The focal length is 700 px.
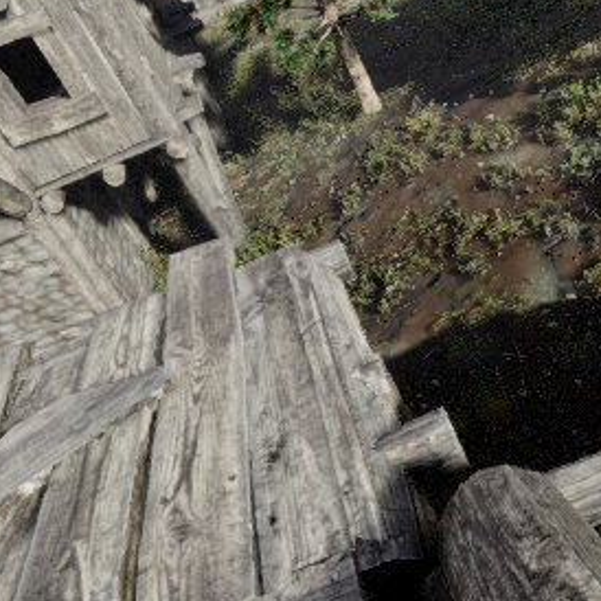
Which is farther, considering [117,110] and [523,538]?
[117,110]

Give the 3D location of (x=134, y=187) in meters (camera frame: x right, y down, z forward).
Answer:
(-3.58, -2.47, 14.95)

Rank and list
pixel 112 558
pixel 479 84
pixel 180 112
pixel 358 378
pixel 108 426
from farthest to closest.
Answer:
pixel 479 84, pixel 180 112, pixel 108 426, pixel 358 378, pixel 112 558

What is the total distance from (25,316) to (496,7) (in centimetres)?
1019

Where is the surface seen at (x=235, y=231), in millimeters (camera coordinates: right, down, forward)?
(-1038, -1125, 11095)

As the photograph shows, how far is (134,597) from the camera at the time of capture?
2.66 meters

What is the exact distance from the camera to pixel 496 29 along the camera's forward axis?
13.0m

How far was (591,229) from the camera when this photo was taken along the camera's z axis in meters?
8.31

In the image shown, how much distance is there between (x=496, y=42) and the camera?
1251cm

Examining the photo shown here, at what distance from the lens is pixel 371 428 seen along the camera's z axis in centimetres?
302

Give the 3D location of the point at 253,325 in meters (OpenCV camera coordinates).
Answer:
(-0.27, 0.13, 4.02)

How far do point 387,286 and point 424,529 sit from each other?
724 centimetres

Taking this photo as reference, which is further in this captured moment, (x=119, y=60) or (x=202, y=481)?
(x=119, y=60)

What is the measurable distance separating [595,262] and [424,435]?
5912 millimetres

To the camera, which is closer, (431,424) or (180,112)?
(431,424)

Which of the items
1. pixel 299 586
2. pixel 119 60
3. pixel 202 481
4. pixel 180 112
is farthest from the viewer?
pixel 180 112

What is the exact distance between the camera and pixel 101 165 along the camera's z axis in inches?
389

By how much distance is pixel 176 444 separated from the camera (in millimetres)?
3321

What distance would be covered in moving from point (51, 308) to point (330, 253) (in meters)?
7.72

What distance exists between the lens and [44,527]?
3.12 meters

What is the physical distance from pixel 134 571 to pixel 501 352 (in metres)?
5.76

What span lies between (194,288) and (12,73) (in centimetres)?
838

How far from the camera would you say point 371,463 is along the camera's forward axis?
2.82m
